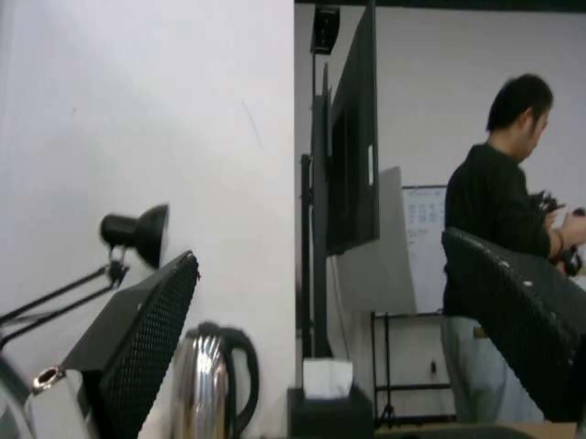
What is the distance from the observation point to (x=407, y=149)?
321.5cm

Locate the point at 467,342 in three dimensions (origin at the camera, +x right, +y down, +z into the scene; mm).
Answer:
(687, 353, 1154)

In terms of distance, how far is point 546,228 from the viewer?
1.078 metres

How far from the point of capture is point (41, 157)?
2.697ft

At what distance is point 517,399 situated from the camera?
3.461 feet

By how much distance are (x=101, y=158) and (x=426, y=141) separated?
3175 mm

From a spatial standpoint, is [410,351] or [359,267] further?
[410,351]

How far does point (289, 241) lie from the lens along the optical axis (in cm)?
83.8

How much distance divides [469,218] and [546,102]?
479 millimetres

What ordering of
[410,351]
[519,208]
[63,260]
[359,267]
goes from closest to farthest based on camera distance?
1. [63,260]
2. [519,208]
3. [359,267]
4. [410,351]

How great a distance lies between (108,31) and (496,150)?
4.750 ft

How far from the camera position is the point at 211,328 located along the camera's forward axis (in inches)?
27.76

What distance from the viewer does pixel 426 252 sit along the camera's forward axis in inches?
109.36

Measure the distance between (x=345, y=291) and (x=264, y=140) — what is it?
1371 millimetres

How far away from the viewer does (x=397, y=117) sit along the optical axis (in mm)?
3249

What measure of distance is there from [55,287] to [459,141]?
356.6 centimetres

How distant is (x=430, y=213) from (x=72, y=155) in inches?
109.63

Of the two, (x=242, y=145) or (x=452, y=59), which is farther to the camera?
(x=452, y=59)

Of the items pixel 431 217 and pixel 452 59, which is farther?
pixel 452 59

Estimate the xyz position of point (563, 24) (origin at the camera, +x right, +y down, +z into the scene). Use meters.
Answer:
(3.104, -1.717, 3.379)

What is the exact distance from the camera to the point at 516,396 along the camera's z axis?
1056 mm

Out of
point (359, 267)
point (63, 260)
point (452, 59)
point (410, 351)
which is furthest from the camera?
point (452, 59)

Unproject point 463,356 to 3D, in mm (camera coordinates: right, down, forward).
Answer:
(681, 399, 1173)
